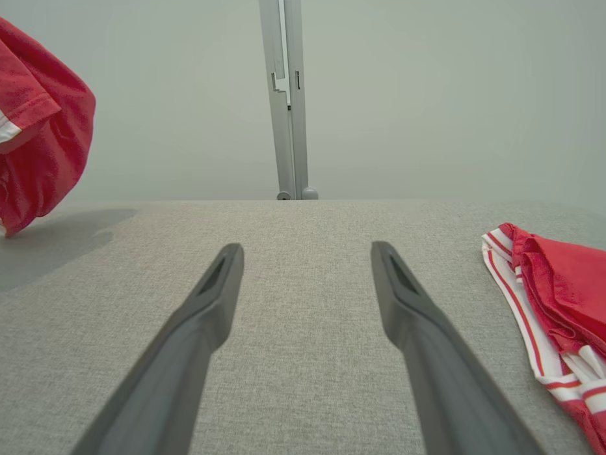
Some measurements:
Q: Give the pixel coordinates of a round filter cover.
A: I can't spot any round filter cover.
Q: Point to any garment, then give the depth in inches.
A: (10, 124), 10.7 in
